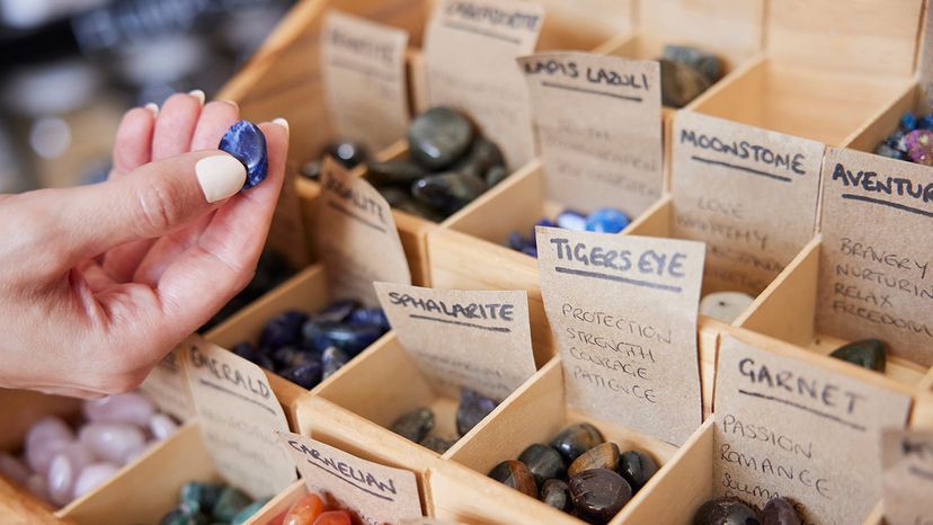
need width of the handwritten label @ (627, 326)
5.2 centimeters

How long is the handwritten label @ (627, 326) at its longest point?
8.0 centimeters

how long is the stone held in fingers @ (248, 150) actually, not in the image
2.3 centimeters

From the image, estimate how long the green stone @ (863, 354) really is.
2.0 centimeters

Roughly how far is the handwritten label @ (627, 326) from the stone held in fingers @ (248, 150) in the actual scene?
14.9 centimeters

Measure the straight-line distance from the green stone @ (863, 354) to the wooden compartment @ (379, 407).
18.7 centimeters

